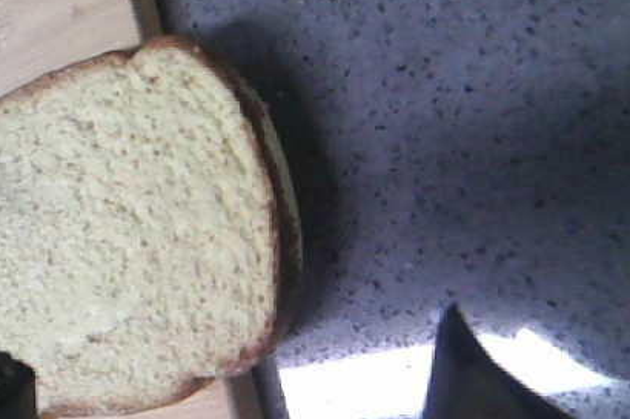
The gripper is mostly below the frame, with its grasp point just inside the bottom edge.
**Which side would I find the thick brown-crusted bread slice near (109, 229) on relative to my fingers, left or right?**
left

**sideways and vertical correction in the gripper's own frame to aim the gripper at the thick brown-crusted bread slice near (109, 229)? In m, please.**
0.035 to the left, 0.022 down

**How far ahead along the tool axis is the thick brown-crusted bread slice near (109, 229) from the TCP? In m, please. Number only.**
0.119

